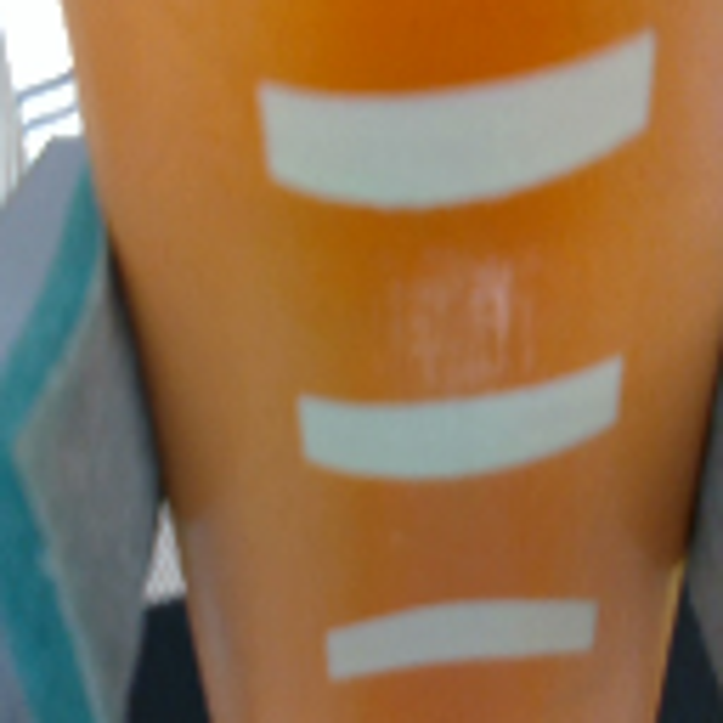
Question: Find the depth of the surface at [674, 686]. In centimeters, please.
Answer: 18.1

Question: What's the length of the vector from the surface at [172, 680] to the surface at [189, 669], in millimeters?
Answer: 6

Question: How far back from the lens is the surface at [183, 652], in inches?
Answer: 7.3

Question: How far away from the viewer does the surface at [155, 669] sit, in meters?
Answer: 0.187

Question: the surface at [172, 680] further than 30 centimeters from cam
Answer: no

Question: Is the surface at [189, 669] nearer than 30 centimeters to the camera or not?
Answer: yes

